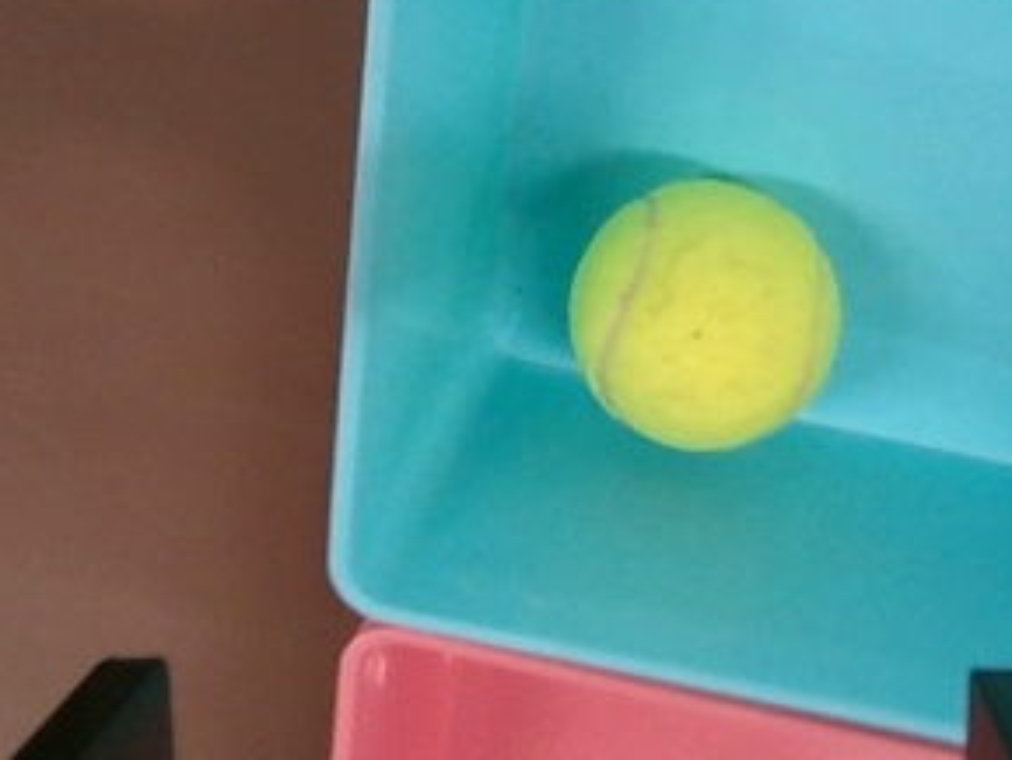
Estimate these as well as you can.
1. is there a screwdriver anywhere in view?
No, there's no screwdriver in view.
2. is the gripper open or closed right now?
It's open, with the two dark fingers far apart at the bottom corners.
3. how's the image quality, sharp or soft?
It's a bit soft and grainy, but the main shapes are still clear.
4. What's the range from the camera to the ball at (709, 316)?
around 308 mm
5. open gripper how much for the ball at (709, 316)?
around 64 mm
